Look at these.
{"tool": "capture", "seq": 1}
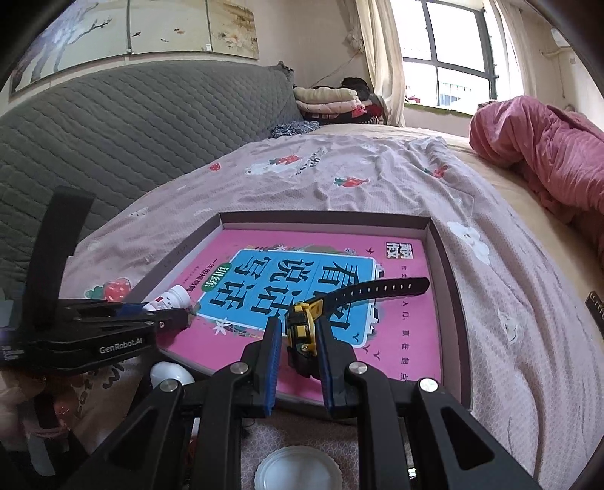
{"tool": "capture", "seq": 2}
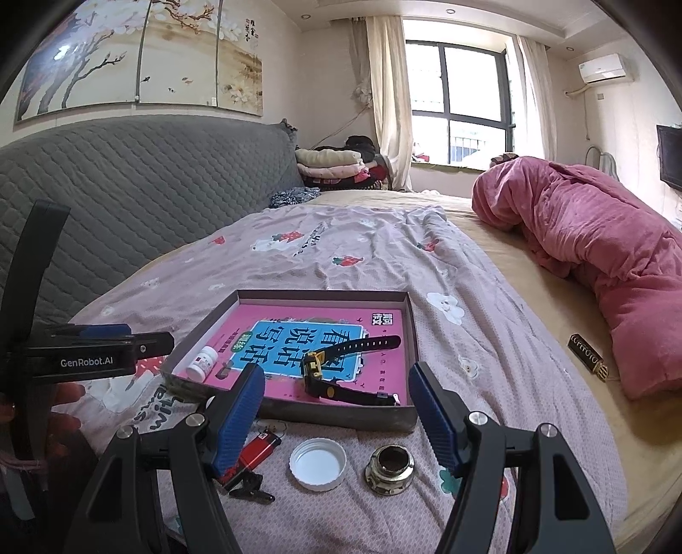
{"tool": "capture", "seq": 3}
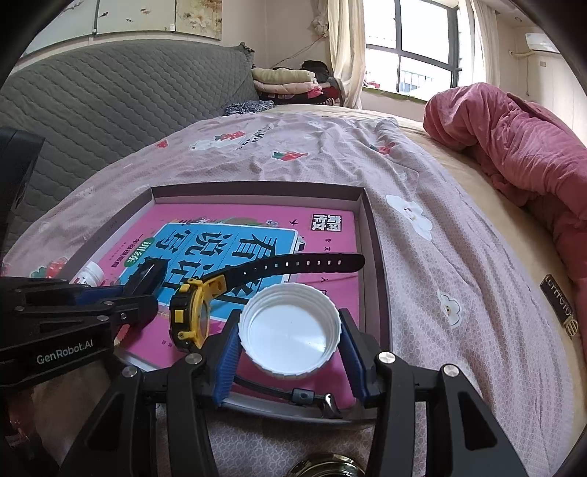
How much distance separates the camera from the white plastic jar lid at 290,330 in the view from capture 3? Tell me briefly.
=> 10.9cm.
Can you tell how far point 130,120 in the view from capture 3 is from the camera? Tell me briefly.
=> 57.7cm.
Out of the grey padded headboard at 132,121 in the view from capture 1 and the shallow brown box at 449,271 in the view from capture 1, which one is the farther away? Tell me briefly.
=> I think the grey padded headboard.
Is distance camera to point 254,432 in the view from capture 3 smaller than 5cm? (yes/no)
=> No.
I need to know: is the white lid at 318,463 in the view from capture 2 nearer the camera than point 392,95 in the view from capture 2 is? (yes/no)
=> Yes.
